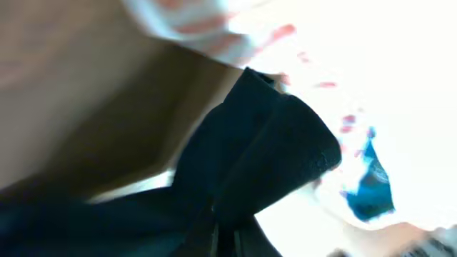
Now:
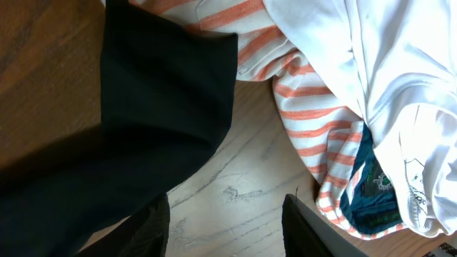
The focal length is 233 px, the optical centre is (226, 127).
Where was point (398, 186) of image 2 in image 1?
[397, 179]
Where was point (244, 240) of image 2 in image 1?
hidden
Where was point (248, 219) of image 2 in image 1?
hidden
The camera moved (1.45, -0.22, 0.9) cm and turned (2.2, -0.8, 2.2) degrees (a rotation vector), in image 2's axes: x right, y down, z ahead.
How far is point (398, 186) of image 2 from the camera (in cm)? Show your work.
Match in image 1: (397, 179)
Lens distortion: small
Corrected for the turn = (397, 179) rotated by (-2.2, 0.8, -2.2) degrees = (406, 182)
Shift in x = 406 - 398 = 8 px, too small to triangulate
Estimated depth ≈ 25.0 cm
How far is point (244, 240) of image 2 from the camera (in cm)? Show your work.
Match in image 1: hidden, so can't triangulate
Estimated depth ≈ 25.2 cm
